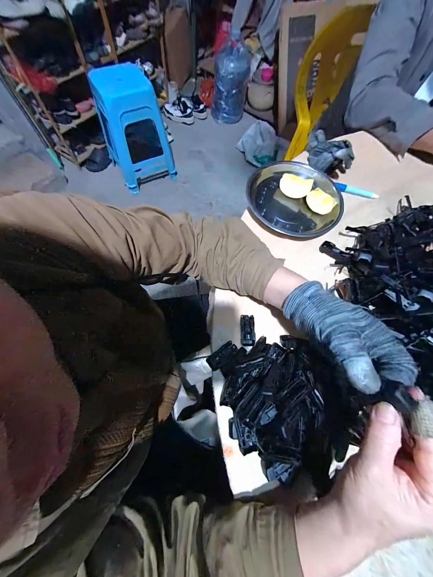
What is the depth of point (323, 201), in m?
0.385
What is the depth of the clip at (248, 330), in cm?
31.1
